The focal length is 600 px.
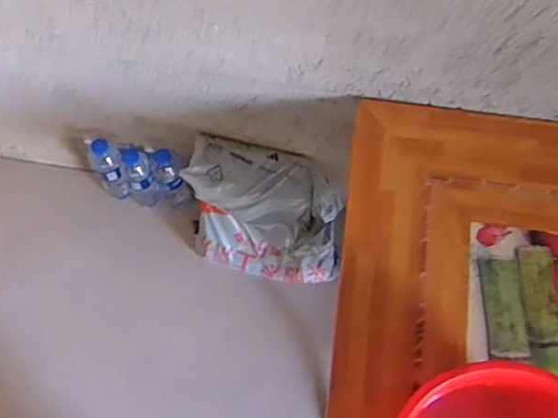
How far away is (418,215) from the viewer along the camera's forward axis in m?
0.868

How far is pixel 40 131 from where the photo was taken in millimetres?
1263

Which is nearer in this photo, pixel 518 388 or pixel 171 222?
pixel 518 388

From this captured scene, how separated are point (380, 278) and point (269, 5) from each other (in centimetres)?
39.8

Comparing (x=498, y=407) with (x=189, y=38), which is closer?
(x=498, y=407)

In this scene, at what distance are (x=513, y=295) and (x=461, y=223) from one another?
0.122 meters

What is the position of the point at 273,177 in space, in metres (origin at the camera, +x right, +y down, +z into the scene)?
(-0.010, -0.059, 1.132)

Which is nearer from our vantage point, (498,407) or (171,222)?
(498,407)

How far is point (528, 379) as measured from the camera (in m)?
0.715

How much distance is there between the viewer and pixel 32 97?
111.0cm

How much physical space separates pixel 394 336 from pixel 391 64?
0.379 meters

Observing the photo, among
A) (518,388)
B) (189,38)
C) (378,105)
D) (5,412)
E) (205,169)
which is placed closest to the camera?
(518,388)

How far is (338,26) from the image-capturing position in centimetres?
77.7

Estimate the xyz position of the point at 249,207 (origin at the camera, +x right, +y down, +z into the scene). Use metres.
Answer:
(-0.057, -0.003, 1.153)

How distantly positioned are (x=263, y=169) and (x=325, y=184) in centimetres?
12.5

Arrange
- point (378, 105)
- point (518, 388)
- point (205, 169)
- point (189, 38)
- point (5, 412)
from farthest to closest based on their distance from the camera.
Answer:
1. point (5, 412)
2. point (205, 169)
3. point (378, 105)
4. point (189, 38)
5. point (518, 388)

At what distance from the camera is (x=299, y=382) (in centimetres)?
127.4

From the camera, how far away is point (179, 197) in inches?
51.43

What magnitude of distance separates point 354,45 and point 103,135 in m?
0.619

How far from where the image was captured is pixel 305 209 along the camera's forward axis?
44.39 inches

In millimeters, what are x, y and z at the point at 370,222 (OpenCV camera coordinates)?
(132, 19, 862)

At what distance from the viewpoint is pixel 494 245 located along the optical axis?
2.819 ft

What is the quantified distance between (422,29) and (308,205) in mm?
445
